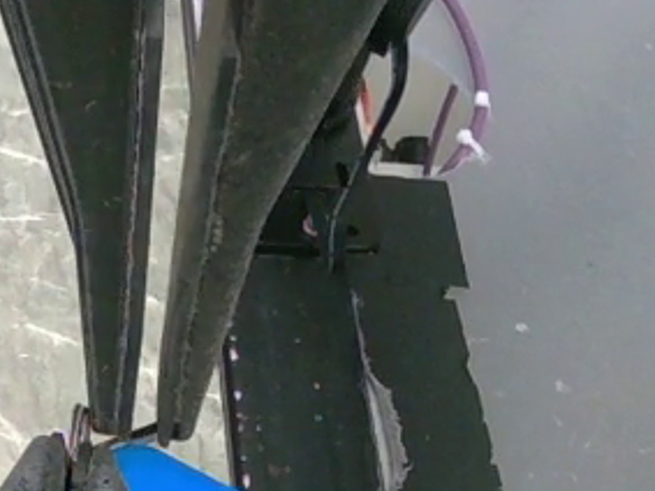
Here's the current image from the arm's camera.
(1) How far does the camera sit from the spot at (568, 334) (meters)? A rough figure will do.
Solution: Looks like 0.51 m.
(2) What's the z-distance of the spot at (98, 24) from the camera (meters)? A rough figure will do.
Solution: About 0.11 m.
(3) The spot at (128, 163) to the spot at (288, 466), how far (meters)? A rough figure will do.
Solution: 0.33 m or so.
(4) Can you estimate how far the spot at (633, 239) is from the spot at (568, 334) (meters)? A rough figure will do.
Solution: They're about 0.08 m apart.
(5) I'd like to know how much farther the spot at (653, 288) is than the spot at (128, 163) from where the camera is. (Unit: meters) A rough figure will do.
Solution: 0.43 m more distance.
